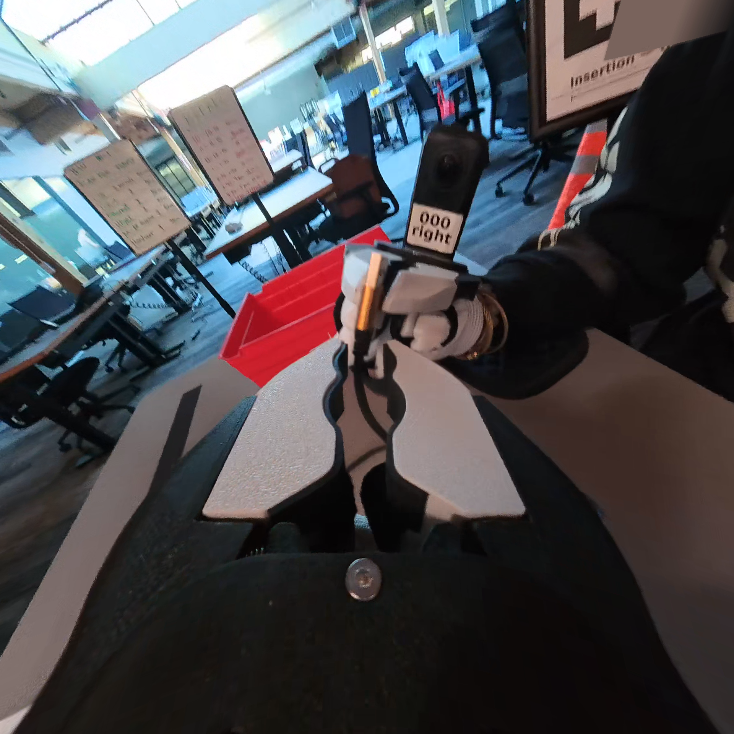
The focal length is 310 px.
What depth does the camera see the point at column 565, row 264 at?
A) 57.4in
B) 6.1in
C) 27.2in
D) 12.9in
D
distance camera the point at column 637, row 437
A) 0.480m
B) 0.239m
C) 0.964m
B
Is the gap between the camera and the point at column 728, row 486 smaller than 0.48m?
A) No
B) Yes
B
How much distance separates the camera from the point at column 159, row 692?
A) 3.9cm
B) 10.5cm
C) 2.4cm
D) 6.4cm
A
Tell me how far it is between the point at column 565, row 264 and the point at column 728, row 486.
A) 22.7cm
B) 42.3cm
A
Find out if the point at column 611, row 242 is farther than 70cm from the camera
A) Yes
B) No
B
